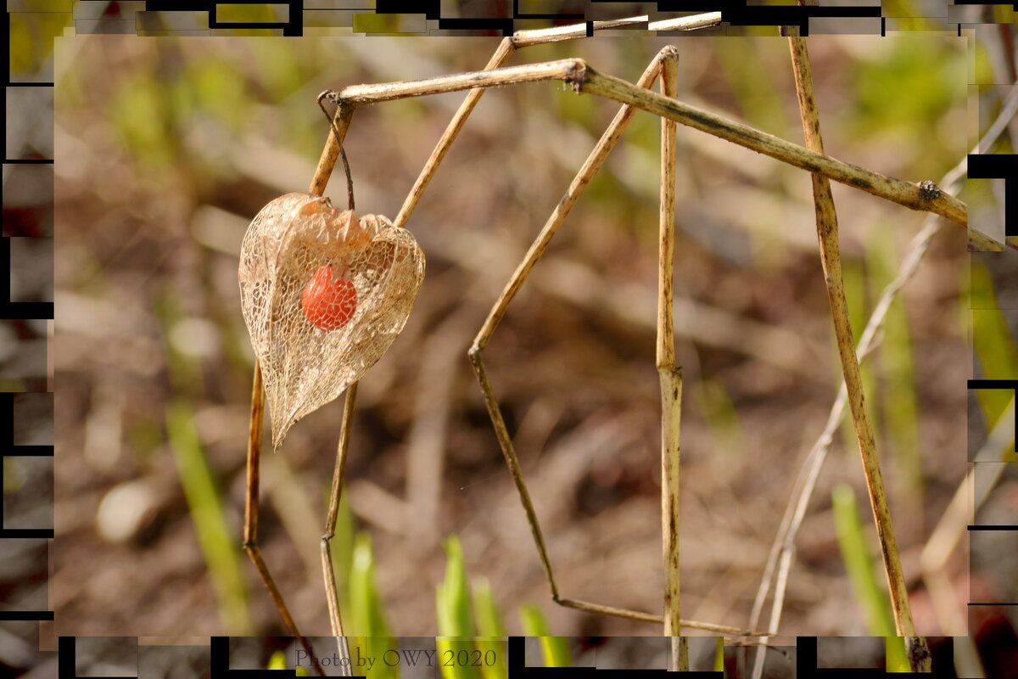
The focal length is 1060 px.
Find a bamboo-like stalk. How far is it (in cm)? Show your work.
Position in the image: (682, 115)
Edges: (336, 95), (998, 243)
Span in pixels = √((998 - 336)² + (243 - 95)²) = 678 px
Actual span ≈ 11.7 cm
Distance from the camera = focal length · actual span / span in pixels = 1060 · 11.7 / 678 = 18.3 cm
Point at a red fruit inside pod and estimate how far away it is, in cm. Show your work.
Position in the image: (329, 300)
Edges: (326, 264), (331, 330)
Span in pixels = √((331 - 326)² + (330 - 264)²) = 66 px
Actual span ≈ 1.4 cm
Distance from the camera = focal length · actual span / span in pixels = 1060 · 1.4 / 66 = 22.5 cm
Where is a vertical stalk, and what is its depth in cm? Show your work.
Position in the image: (850, 366)
Edges: (794, 35), (916, 671)
Span in pixels = √((916 - 794)² + (671 - 35)²) = 648 px
Actual span ≈ 12.8 cm
Distance from the camera = focal length · actual span / span in pixels = 1060 · 12.8 / 648 = 20.9 cm
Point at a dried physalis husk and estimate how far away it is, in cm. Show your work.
Position in the image: (322, 300)
Edges: (278, 446), (345, 210)
Span in pixels = √((345 - 278)² + (446 - 210)²) = 245 px
Actual span ≈ 5.3 cm
Distance from the camera = focal length · actual span / span in pixels = 1060 · 5.3 / 245 = 22.9 cm
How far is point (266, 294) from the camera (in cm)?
23.3
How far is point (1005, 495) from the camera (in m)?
0.330
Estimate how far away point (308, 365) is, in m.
0.232
